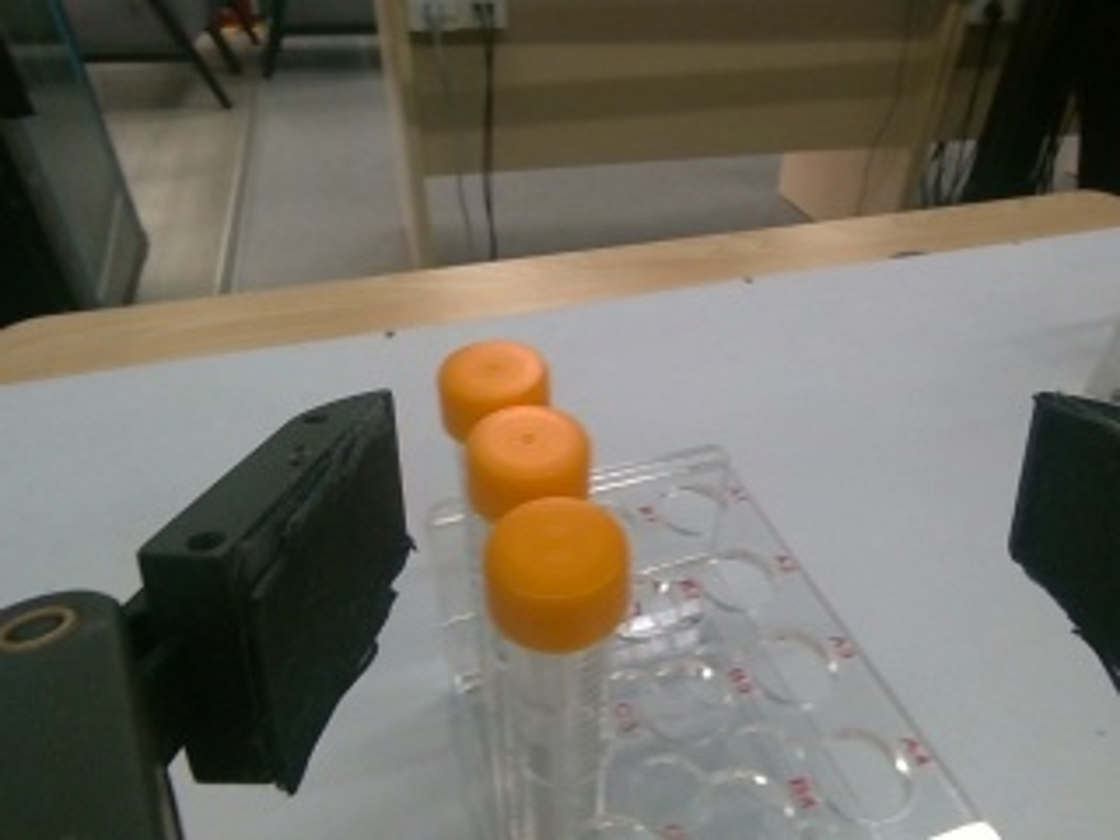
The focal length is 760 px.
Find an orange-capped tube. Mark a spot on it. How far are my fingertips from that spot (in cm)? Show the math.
Where the fingertips would meet: pixel (696, 433), depth ≈ 11.2 cm
Orange-capped tube: pixel (530, 442), depth ≈ 12.4 cm
Forward = object depth − fingertip depth = 12.4 − 11.2 = 1.2 cm
Right of the fingertips ≈ -2.6 cm
Down from the fingertips ≈ 0.2 cm
Distance = √(forward² + right² + down²) = √(1.2² + (-2.6)² + 0.2²) = 2.9 cm
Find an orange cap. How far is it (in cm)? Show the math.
Pixel: (554, 547)
Edge pixels: (556, 498), (556, 652)
Apparent size = 652 − 498 = 154 px
Actual size ≈ 2.2 cm
Distance = focal length × actual size ÷ apparent size = 760 × 2.2 ÷ 154 = 10.9 cm
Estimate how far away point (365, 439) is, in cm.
8.5
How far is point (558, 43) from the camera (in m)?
1.392
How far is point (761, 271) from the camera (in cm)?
48.9
